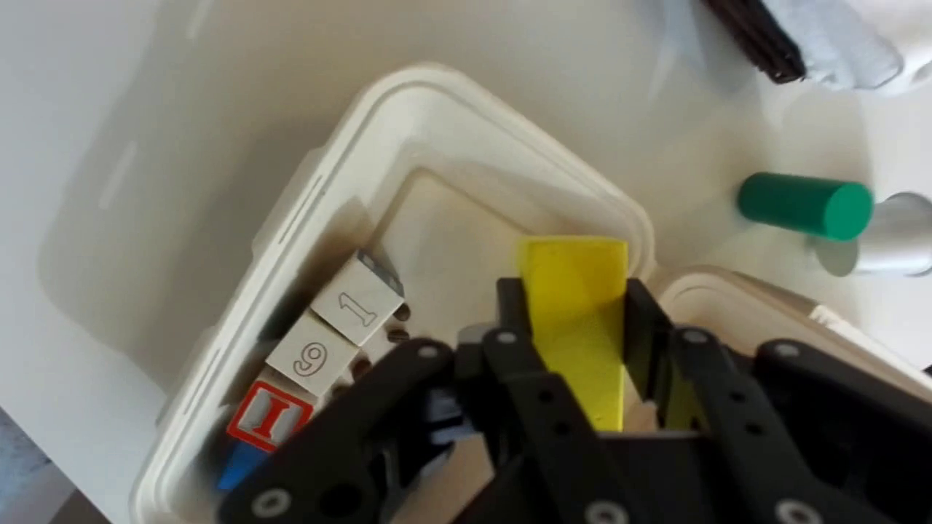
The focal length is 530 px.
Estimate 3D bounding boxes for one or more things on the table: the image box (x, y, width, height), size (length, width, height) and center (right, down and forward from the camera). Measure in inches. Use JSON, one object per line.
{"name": "green cylinder", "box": [738, 172, 135, 69], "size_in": [1.1, 1.1, 2.4], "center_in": [6.9, -1.3, 11.2]}

